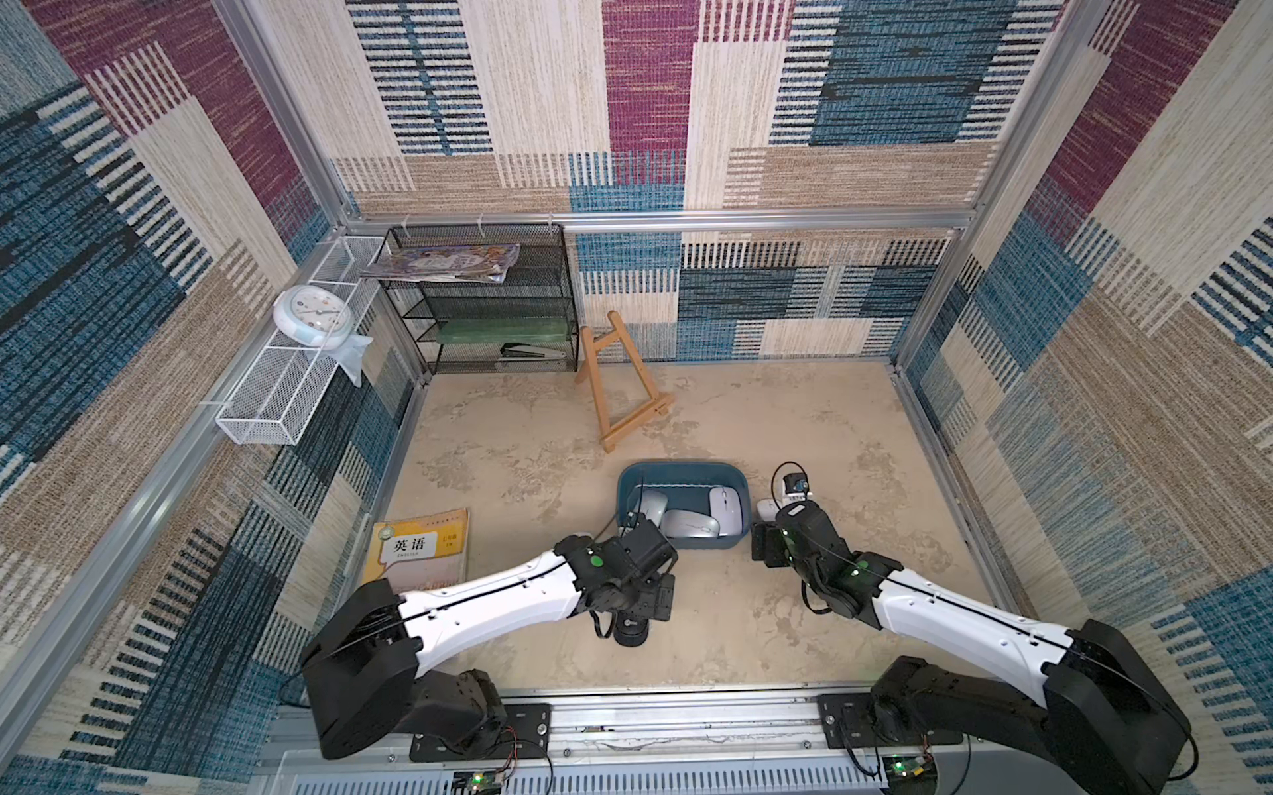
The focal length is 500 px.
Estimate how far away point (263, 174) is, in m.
0.762
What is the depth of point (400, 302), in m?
1.103
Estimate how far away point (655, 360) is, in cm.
125.9
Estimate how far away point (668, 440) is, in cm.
109.1
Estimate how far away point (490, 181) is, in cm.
90.0
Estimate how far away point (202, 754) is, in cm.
64.3
